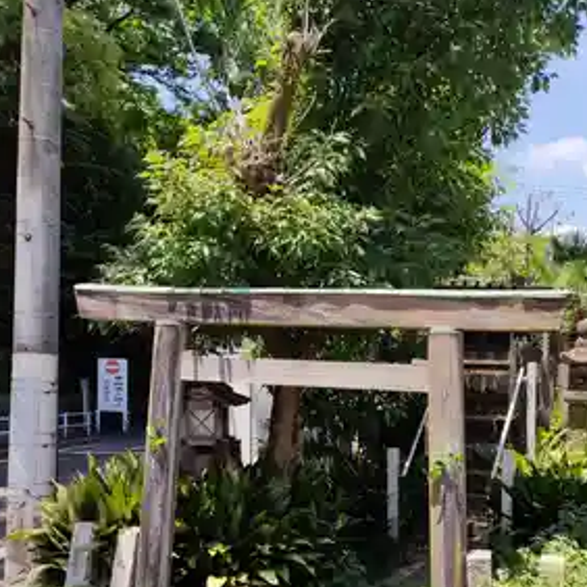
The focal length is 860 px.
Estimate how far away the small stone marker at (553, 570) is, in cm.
535.2
